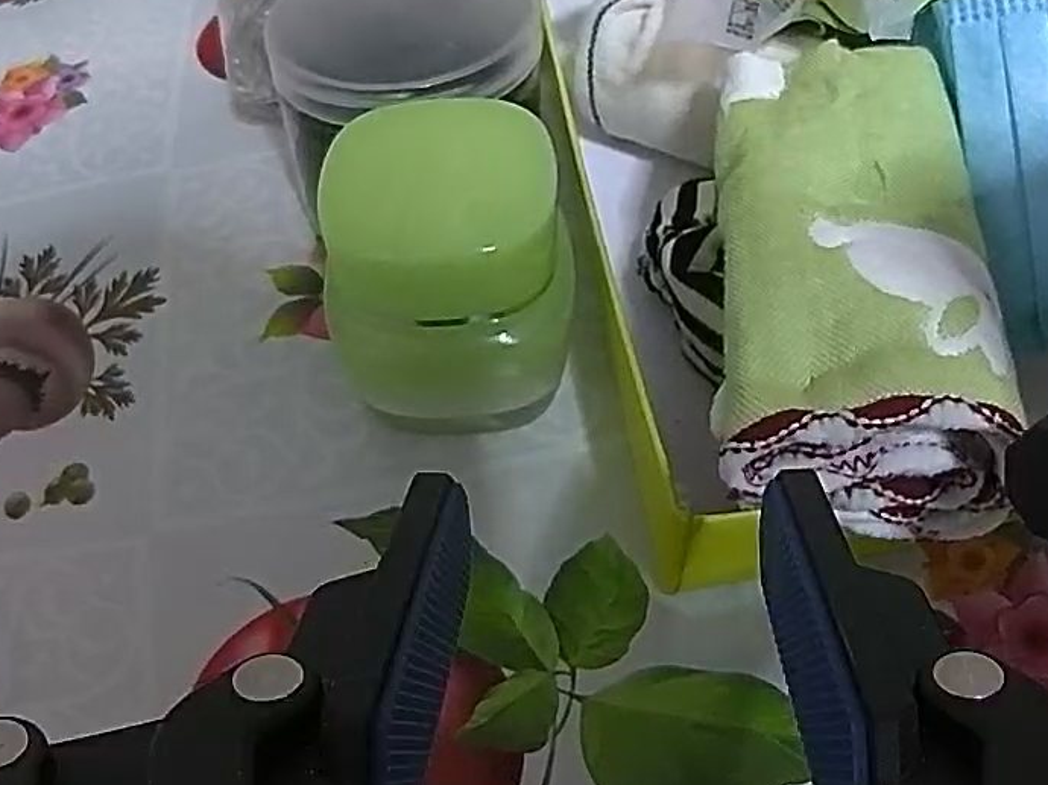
Estimate the physical length of the green jar at (x=444, y=236) from the picture. Roughly is fine. Reply in plain English.
Answer:
Around 0.07 metres, longest side.
Looking at the picture, what's the actual width of the green jar at (x=444, y=236)? Roughly is fine. Reply in plain English.
Answer:
About 0.05 metres across.
